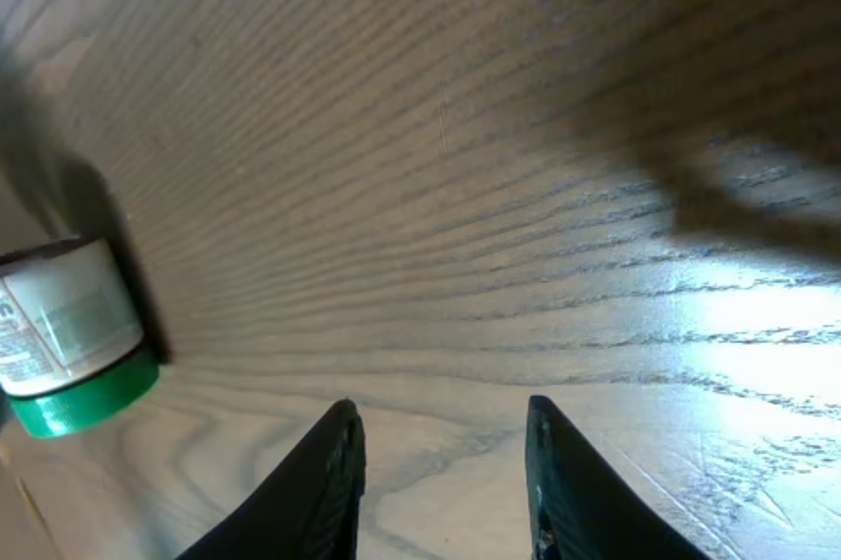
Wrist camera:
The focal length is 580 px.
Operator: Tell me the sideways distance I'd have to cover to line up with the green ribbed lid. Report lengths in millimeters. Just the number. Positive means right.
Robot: -185
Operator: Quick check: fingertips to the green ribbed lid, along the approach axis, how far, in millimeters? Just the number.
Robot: 148
